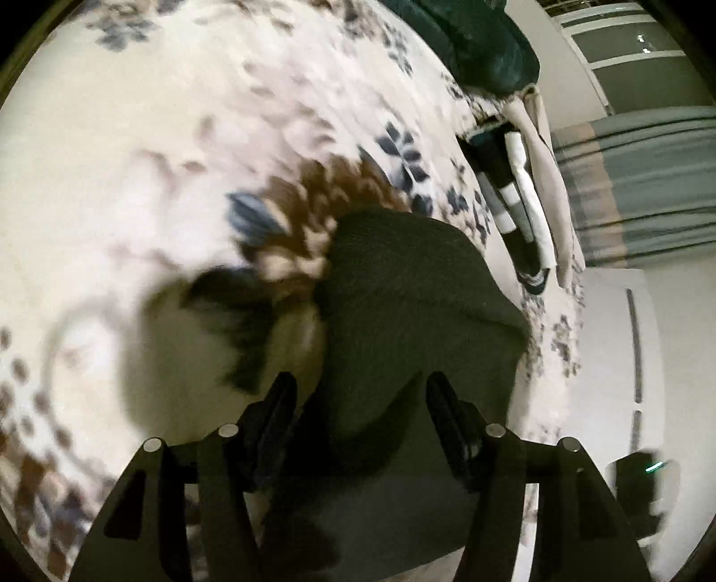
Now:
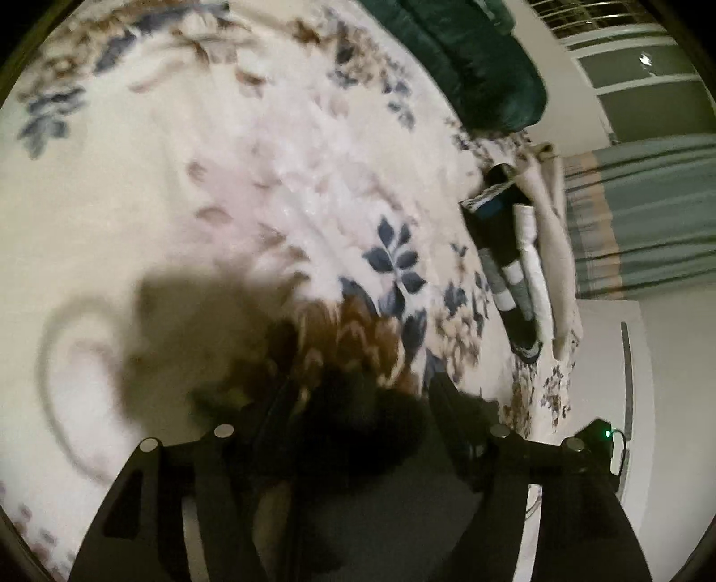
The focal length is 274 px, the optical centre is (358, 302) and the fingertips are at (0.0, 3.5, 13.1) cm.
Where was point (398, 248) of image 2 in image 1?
[403, 145]
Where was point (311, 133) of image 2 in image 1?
[329, 60]
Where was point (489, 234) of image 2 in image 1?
[484, 160]
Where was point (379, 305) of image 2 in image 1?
[390, 177]
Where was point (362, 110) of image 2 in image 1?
[368, 55]
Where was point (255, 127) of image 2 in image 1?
[289, 51]
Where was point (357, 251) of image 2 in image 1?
[370, 136]
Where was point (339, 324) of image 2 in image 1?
[359, 177]
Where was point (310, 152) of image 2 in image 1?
[330, 71]
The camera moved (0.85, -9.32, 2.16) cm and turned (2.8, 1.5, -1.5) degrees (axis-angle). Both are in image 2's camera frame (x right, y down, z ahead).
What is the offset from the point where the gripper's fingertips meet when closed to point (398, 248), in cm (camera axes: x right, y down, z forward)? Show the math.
Match in image 1: (403, 145)
Lens distortion: too large to triangulate
Estimated depth ≈ 21.2 cm
Right of the camera = (x - centre x) * depth / focal length = (398 - 358) * 21.2 / 274 = 3.1 cm
Down from the camera = (y - centre y) * depth / focal length = (248 - 302) * 21.2 / 274 = -4.2 cm
Offset = (right, down, depth) - fingertips = (3.1, -4.2, 21.2) - (0.0, 3.5, 13.1) = (3.1, -7.7, 8.1) cm
Between the fingers? no
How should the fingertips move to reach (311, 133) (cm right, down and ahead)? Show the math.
Match in image 1: (329, 60)
Lens distortion: too large to triangulate
Estimated depth ≈ 16.6 cm
Right of the camera ≈ -3.4 cm
Down from the camera ≈ -12.0 cm
Offset = (right, down, depth) - fingertips = (-3.4, -12.0, 16.6) - (0.0, 3.5, 13.1) = (-3.4, -15.5, 3.5) cm
Between the fingers? no
